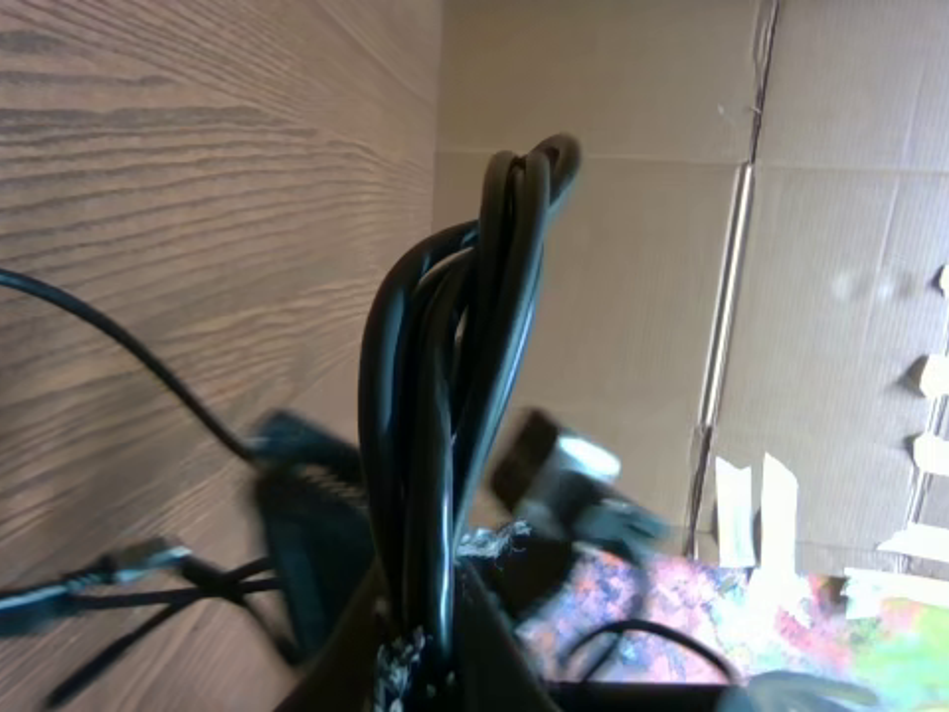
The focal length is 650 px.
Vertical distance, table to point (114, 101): 0.0 cm.
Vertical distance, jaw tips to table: 16.8 cm.
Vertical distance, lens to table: 18.1 cm.
